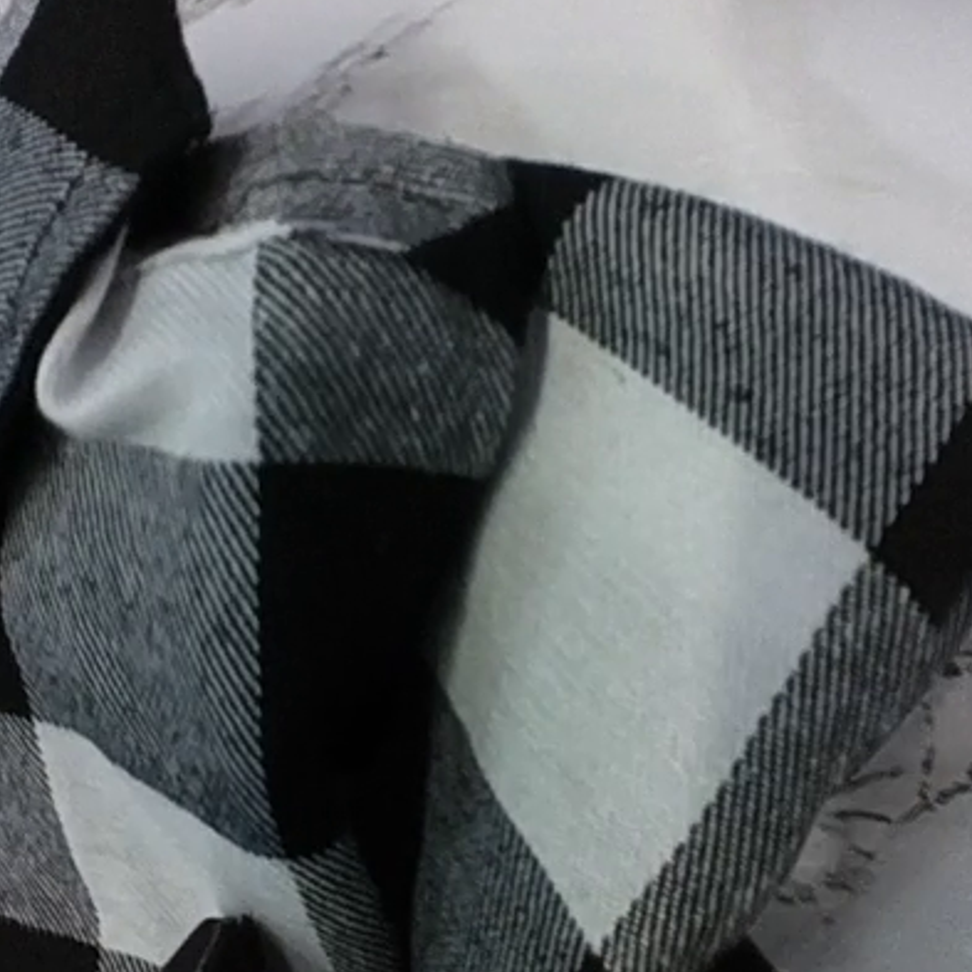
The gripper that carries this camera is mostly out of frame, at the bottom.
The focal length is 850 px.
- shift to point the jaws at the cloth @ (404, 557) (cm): left 0.3; up 5.2
